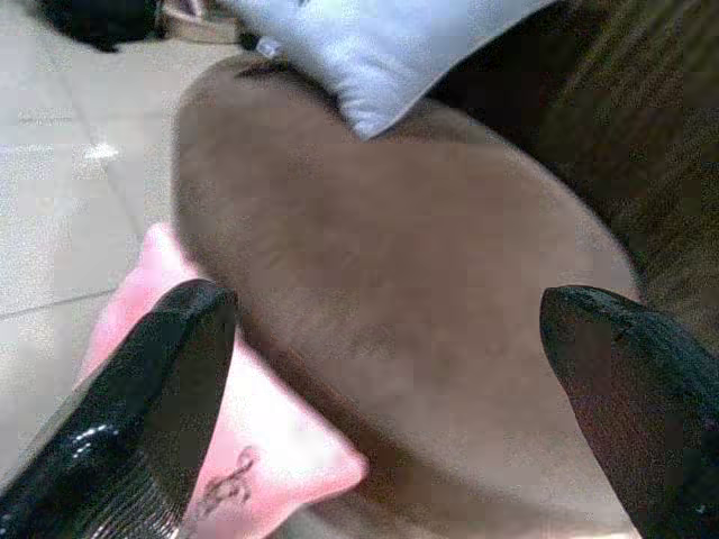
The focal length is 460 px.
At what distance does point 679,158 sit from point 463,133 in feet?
0.893

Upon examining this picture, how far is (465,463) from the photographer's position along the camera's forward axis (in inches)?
13.37

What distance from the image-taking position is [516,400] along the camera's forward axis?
35.1cm

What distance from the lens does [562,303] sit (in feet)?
0.315

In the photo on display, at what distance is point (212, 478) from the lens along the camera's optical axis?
1.013ft

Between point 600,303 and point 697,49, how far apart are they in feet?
2.156

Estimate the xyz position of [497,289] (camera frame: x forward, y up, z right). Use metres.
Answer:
(0.411, -0.021, 0.124)

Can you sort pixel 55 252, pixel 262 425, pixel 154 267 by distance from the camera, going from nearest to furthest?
1. pixel 262 425
2. pixel 154 267
3. pixel 55 252

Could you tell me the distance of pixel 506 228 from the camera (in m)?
0.491

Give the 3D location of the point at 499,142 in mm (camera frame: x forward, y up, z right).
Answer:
(712, 194, 218)

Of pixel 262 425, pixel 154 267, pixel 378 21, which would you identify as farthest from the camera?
pixel 378 21

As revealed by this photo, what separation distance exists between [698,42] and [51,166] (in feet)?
3.711

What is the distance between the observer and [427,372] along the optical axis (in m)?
0.345

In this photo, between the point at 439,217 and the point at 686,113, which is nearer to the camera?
the point at 439,217

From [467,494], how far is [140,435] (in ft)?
1.143

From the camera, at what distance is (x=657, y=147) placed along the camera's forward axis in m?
0.574

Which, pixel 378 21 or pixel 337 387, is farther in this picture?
pixel 378 21

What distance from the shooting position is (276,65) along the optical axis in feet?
1.908

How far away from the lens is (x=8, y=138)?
971mm

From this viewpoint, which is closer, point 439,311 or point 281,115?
point 439,311

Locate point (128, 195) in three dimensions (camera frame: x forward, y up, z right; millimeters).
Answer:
(949, 147, -485)

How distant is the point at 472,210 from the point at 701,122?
1.018ft
